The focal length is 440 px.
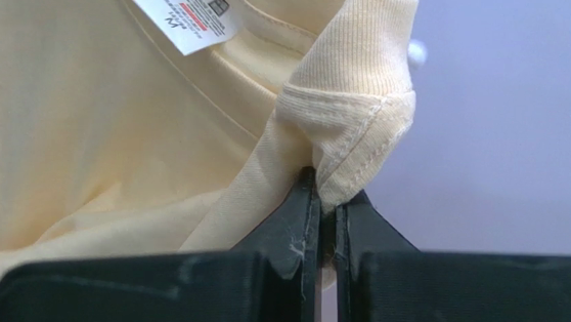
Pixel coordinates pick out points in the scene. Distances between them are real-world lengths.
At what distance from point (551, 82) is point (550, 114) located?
44mm

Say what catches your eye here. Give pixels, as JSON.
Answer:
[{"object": "white label", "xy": [190, 16]}]

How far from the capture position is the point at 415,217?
0.73 metres

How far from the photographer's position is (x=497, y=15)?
0.60 m

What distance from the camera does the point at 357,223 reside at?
98mm

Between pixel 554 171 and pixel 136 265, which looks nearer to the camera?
pixel 136 265

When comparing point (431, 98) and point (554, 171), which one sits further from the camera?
point (431, 98)

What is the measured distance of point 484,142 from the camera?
63.7cm

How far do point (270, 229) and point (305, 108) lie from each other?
0.145ft

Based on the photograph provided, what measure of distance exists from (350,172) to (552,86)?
22.96 inches

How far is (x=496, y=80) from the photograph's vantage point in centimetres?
61.3

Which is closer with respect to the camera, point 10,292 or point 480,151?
point 10,292

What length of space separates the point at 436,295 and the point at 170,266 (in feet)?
0.07

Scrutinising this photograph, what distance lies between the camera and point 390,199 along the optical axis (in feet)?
2.48

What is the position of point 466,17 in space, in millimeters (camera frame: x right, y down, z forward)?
(274, -216, 627)

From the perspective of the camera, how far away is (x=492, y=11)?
60.3cm

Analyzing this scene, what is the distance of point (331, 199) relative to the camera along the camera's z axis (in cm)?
11.6

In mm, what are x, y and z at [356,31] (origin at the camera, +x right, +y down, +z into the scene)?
(21, -37, 123)
